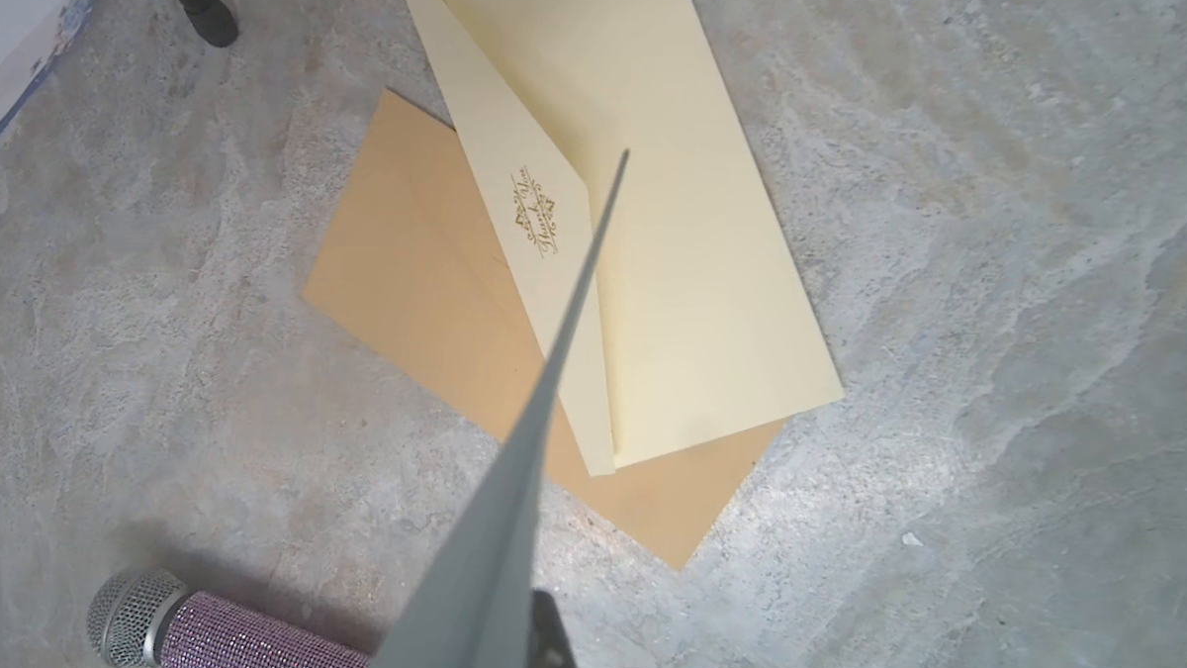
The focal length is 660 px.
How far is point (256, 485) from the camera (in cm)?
37.9
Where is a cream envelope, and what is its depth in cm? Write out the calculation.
Position in the image: (559, 27)
Endpoints: (490, 217), (738, 121)
Apparent span = sqrt((738 - 490)^2 + (217 - 121)^2) = 266 px
True span ≈ 11.2 cm
Depth = focal length * true span / apparent span = 660 * 11.2 / 266 = 27.8 cm
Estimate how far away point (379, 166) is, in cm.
32.3
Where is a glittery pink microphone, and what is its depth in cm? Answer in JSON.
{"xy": [216, 645], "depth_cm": 35.2}
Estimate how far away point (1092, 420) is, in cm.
24.1
